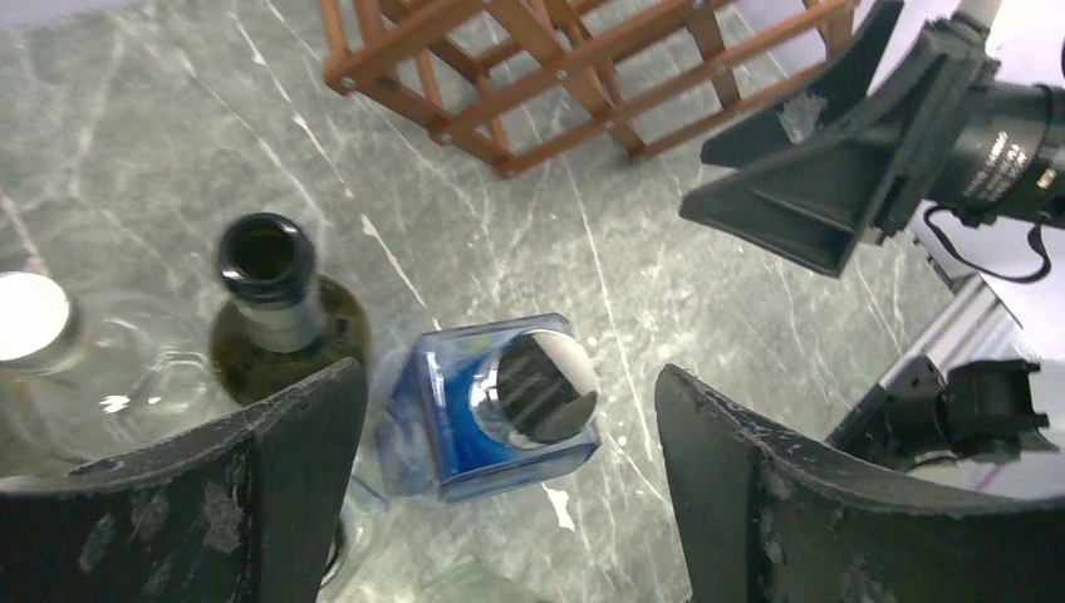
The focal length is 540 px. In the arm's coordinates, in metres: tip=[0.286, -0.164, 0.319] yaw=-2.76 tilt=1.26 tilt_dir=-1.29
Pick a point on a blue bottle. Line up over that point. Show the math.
Blue bottle: at (486, 432)
Spot straight below the gripper: (505, 371)
Error right in the image ~ 0.001 m
Error up in the image ~ -0.014 m
Image right, in the arm's axes = (cos(yaw), sin(yaw)) = (cos(-2.76), sin(-2.76)) = (-0.928, -0.372)
Image up, in the arm's axes = (-sin(yaw), cos(yaw)) = (0.372, -0.928)
Move = error right * image right + error up * image up = 0.001 * (-0.928, -0.372) + (-0.014) * (0.372, -0.928) = (-0.006, 0.013) m
New position = tip + move = (0.286, -0.164) + (-0.006, 0.013) = (0.280, -0.151) m
Distance to move = sqrt((-0.006)**2 + 0.013**2) = 0.014 m
Lined up to begin with (within 0.02 m)? 0.014 < 0.02, so yes
